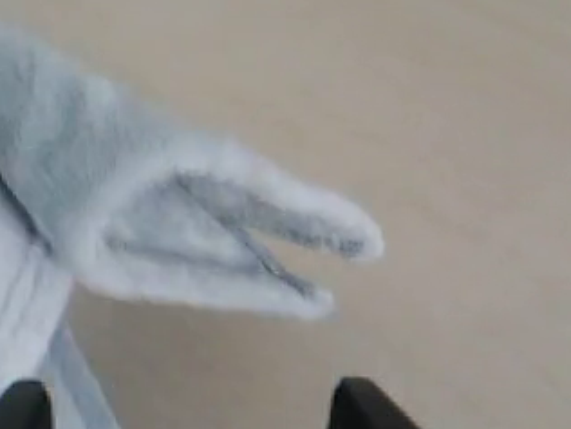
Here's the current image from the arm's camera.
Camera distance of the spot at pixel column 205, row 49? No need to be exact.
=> ~528 millimeters.
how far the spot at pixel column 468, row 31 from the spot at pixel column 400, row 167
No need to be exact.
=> ~107 millimeters.
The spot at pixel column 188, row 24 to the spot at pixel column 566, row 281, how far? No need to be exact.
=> ~265 millimeters.
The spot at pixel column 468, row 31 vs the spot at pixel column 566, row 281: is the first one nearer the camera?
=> No.
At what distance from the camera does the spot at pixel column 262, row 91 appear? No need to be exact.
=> ~505 millimeters.
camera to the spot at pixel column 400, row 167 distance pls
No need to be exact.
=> ~466 millimeters.
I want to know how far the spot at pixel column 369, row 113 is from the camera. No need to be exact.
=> ~490 millimeters.
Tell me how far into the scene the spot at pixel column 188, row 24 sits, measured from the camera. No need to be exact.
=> ~542 millimeters.
